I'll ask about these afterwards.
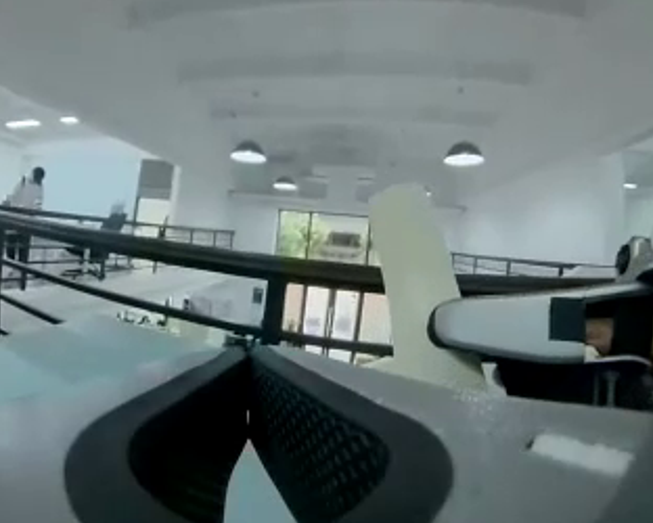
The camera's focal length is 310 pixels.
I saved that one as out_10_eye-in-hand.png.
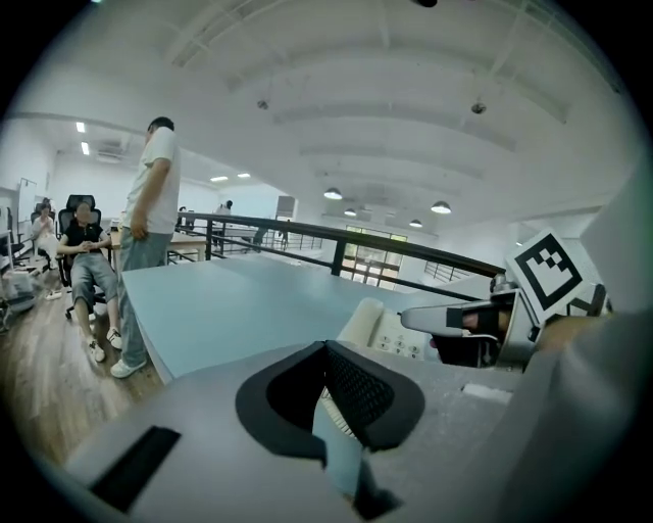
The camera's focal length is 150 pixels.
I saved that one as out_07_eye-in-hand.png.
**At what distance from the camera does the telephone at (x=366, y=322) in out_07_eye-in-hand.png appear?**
0.28 m

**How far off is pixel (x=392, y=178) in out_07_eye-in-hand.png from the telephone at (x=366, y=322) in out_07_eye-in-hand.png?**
5.18 m

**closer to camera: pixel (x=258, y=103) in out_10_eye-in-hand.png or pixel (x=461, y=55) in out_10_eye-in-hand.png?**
Pixel (x=461, y=55) in out_10_eye-in-hand.png

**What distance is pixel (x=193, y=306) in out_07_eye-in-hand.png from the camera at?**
0.32 m

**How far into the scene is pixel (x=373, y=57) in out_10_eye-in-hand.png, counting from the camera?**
3.64 m

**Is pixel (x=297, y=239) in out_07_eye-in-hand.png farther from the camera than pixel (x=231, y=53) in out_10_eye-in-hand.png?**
Yes

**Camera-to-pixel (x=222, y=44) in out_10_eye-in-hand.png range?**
3.33 m

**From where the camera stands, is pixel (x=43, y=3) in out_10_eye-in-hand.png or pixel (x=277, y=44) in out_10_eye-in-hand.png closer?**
Pixel (x=43, y=3) in out_10_eye-in-hand.png

